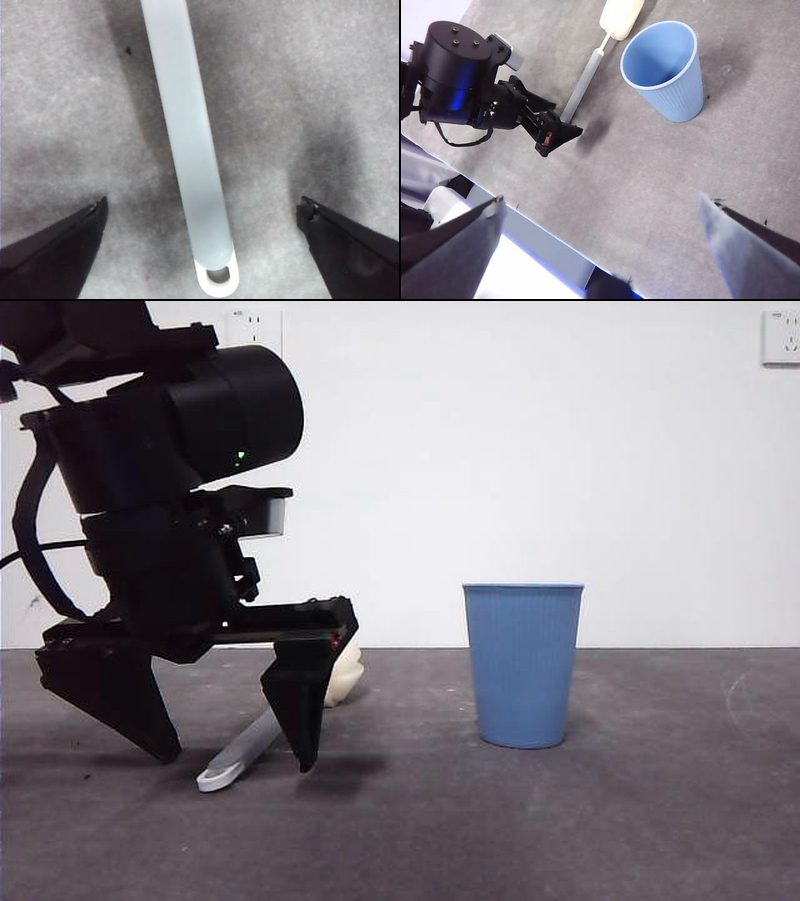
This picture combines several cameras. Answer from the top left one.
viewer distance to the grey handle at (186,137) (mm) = 123
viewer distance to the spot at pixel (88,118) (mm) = 137
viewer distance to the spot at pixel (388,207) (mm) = 144
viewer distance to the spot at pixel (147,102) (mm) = 140
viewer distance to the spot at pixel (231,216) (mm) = 138
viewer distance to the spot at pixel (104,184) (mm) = 135
